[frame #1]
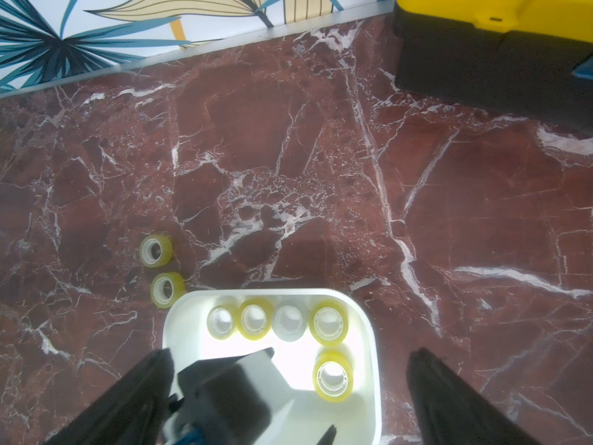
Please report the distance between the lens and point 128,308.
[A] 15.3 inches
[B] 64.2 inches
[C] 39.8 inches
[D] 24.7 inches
[A] 15.3 inches

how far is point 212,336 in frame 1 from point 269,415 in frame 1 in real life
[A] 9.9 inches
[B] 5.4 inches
[A] 9.9 inches

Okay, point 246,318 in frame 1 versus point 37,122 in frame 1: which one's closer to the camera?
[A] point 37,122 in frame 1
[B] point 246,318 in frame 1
[B] point 246,318 in frame 1

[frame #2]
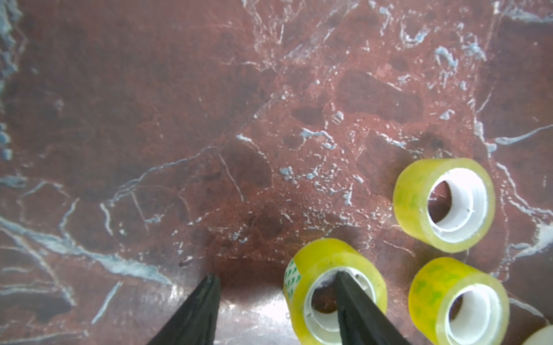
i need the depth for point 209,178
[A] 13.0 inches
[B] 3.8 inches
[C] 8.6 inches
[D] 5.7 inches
[B] 3.8 inches

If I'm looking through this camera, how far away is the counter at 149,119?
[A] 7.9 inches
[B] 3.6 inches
[B] 3.6 inches

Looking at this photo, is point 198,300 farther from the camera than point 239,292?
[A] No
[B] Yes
[A] No

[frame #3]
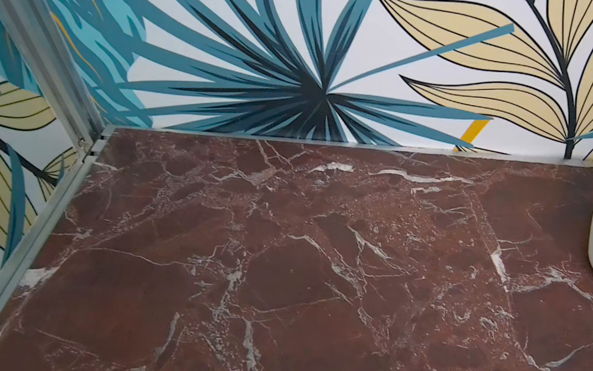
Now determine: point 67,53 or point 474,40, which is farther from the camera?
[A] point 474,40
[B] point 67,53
[B] point 67,53

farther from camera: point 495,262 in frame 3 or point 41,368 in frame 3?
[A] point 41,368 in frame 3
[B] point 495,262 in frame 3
[B] point 495,262 in frame 3

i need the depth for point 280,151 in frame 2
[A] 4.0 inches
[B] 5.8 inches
[A] 4.0 inches

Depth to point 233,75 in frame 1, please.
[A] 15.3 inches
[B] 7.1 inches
[A] 15.3 inches

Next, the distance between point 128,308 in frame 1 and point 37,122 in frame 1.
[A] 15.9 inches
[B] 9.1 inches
[A] 15.9 inches

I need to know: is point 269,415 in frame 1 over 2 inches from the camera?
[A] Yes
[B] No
[A] Yes

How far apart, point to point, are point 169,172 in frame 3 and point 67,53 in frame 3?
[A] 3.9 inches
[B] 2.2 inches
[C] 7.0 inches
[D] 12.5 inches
[C] 7.0 inches

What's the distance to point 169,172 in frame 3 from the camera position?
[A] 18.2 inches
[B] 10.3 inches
[A] 18.2 inches

